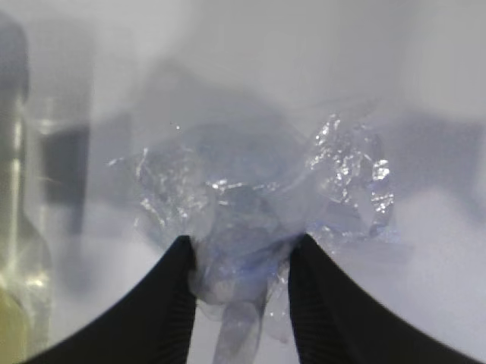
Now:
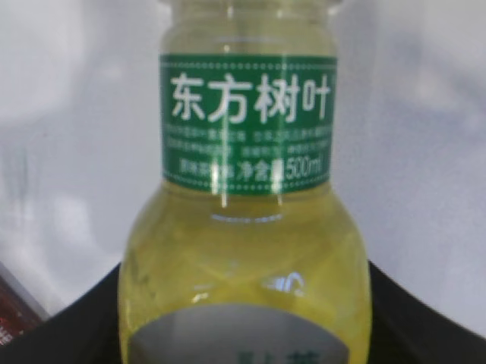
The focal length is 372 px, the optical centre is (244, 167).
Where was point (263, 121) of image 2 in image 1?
out of view
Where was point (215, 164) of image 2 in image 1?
out of view
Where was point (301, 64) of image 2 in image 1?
moved
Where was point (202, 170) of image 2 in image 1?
out of view
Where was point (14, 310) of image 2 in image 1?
out of view
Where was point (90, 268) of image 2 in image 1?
out of view
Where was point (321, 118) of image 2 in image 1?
moved
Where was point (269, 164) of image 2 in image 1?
out of view
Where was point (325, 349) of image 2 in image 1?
out of view
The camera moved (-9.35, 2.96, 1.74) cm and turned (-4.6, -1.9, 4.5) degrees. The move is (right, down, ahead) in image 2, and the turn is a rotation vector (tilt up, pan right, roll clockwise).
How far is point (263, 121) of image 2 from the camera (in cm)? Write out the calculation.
Match in image 1: out of view, so can't triangulate
Depth ~ 7.1 cm
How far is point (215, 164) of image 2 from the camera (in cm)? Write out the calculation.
Match in image 1: out of view, so can't triangulate
Depth ~ 7.3 cm
